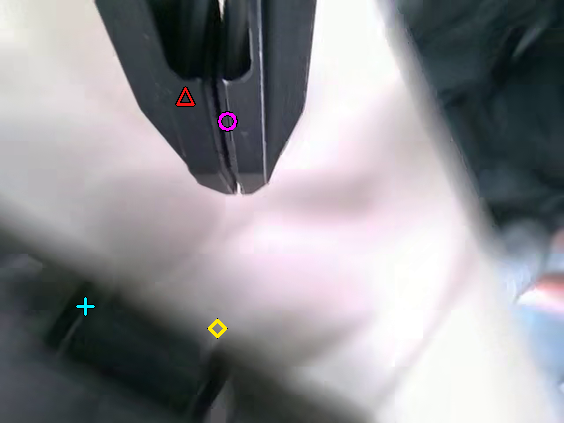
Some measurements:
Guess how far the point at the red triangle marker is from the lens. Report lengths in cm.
6.0
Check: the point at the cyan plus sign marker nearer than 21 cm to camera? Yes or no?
Yes
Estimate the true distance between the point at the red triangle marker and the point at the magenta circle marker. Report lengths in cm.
0.9
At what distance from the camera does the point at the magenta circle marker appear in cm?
6.5
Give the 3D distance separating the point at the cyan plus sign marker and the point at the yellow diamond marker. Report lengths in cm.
4.5
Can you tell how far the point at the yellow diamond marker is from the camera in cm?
12.9
